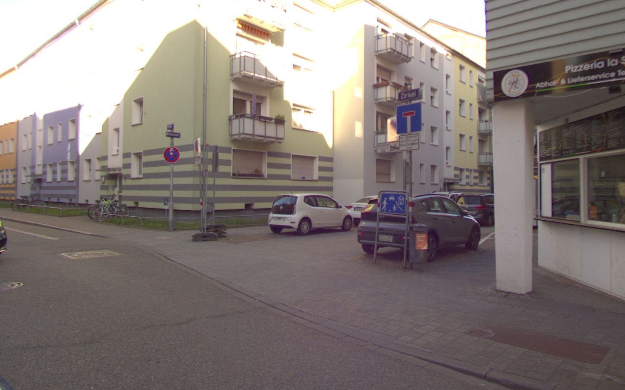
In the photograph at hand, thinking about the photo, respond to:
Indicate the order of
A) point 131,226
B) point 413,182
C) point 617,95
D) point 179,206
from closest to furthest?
1. point 617,95
2. point 131,226
3. point 179,206
4. point 413,182

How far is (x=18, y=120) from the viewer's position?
123 ft

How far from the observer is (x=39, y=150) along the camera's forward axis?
110 feet

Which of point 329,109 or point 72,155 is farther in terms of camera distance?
point 72,155

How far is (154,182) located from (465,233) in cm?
1513

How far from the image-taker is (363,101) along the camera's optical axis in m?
23.2

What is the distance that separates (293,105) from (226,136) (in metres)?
5.01

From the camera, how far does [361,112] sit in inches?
917

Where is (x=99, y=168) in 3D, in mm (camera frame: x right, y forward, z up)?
(-12881, 25424, 1614)

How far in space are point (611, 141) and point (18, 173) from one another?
143 ft

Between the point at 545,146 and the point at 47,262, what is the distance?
58.4 meters

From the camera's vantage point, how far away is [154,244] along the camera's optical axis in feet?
40.6

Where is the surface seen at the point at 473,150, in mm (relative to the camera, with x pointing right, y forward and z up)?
(13728, 34975, 3716)

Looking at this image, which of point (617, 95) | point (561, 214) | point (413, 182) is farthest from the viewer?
point (413, 182)

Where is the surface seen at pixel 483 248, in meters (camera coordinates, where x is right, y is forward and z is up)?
(4.71, 11.35, -1.43)

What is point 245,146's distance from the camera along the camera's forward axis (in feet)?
65.4

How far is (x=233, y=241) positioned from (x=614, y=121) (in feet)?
33.2

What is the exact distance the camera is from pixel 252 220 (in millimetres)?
18365

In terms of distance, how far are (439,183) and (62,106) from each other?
2742cm

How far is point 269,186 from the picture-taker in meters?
21.1

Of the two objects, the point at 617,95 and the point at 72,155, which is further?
the point at 72,155

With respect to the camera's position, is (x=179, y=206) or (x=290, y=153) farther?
(x=290, y=153)

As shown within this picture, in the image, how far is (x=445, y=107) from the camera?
3115 centimetres
